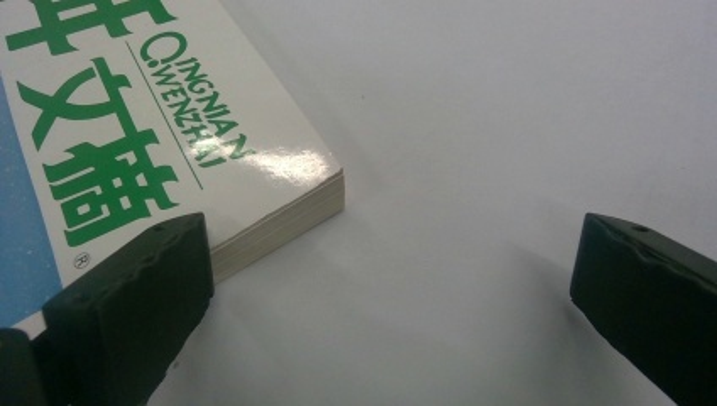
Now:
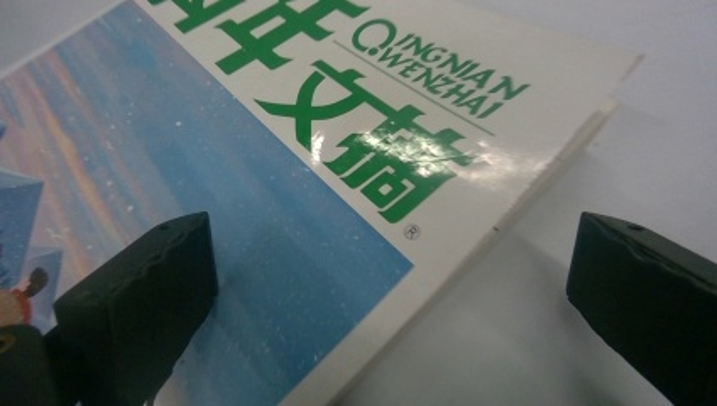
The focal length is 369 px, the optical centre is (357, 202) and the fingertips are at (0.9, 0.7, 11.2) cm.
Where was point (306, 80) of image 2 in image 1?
[77, 74]
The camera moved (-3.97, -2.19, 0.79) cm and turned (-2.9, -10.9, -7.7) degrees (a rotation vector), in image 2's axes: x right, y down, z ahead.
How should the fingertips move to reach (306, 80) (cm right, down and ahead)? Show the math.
Match in image 1: (77, 74)
Lens distortion: small
With the camera's turn undone = (77, 74) rotated by (2.9, 10.9, 7.7) degrees = (189, 39)
Disparity in x = 189 − 306 = -117 px
Pixels from centre = 189 − 357 = -168 px
Depth = (focal length × move right − pixels from centre × move ahead) / disparity = (369 × (-3.97) − (-168) × 0.79) / (-117) = (-1464.93 − (-132.72)) / (-117) = -1332.21 / (-117) = 11.4 cm
Right of the camera = (x − centre x) × depth / focal length = (306 − 357) × 11.4 / 369 = -1.6 cm
Down from the camera = (y − centre y) × depth / focal length = (80 − 202) × 11.4 / 369 = -3.8 cm
Offset = (right, down, depth) − fingertips = (-1.6, -3.8, 11.4) − (0.9, 0.7, 11.2) = (-2.5, -4.5, 0.2) cm
Between the fingers? no
